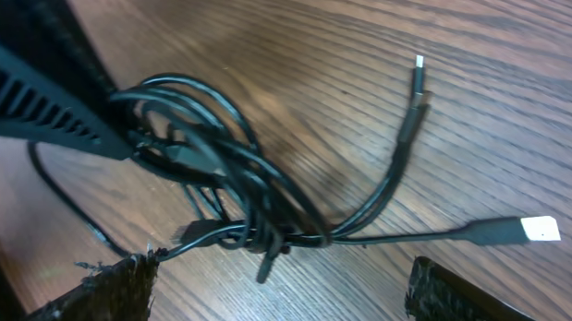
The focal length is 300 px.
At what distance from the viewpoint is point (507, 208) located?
17.4 centimetres

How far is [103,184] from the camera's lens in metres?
0.313

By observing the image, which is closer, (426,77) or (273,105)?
(426,77)

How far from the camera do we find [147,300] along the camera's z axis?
0.091 m

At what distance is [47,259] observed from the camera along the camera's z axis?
13.47 inches

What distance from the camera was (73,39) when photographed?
0.414 ft

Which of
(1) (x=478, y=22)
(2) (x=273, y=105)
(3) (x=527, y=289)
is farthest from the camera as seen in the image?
(2) (x=273, y=105)

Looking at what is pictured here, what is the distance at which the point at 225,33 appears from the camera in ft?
0.874

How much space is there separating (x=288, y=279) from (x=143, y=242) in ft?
0.496

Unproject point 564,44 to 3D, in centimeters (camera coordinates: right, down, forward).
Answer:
(15.9, -6.6, 17.1)

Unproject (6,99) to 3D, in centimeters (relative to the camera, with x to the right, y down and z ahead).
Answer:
(-11.7, -2.6, 12.4)

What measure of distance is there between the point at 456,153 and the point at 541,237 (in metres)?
0.063

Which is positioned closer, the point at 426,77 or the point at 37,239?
the point at 426,77

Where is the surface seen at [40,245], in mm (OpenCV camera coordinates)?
(-290, 101, 350)

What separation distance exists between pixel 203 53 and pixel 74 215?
0.233 metres

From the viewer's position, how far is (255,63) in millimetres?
251

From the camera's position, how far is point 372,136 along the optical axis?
208 millimetres

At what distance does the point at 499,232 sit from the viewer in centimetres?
17.3

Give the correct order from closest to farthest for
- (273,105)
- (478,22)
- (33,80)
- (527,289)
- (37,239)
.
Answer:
(33,80) < (527,289) < (478,22) < (273,105) < (37,239)

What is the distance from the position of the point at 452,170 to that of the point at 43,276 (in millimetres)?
434

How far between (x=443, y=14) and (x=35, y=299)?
49.5cm

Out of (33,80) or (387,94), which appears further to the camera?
(387,94)
